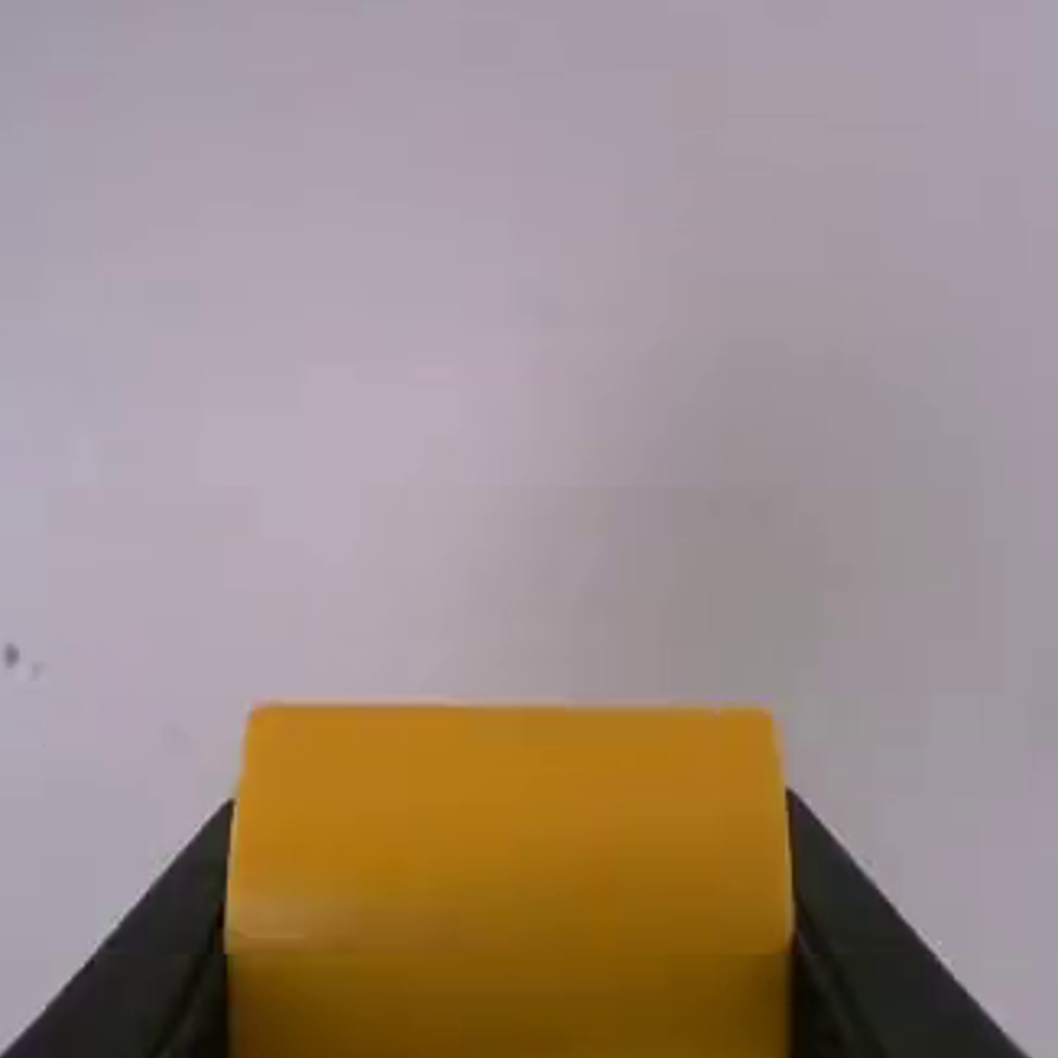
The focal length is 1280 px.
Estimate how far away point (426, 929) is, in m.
0.074
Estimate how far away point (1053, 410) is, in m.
0.187
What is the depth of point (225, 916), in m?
0.072
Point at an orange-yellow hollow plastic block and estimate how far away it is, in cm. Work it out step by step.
Location: (507, 920)
Opposite edges: (225, 934), (790, 934)
Size in pixels = 790 - 225 = 565 px
True size ≈ 3.1 cm
Distance from the camera = focal length × true size / size in pixels = 1280 × 3.1 / 565 = 7.0 cm
